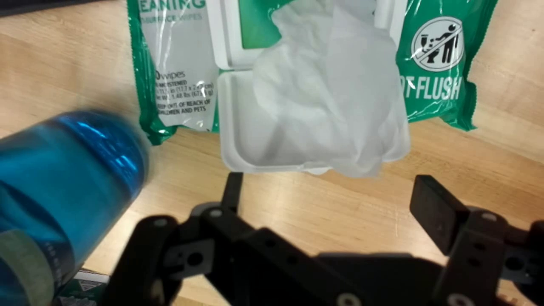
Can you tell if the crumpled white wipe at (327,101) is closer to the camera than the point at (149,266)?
no
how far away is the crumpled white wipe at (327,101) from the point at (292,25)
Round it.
About 4 cm, straight-line.
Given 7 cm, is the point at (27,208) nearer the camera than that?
no
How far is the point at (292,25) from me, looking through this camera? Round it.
That's 16 cm.
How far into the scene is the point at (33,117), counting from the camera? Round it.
Estimated at 26 cm.
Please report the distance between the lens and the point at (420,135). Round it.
Roughly 25 cm from the viewpoint.
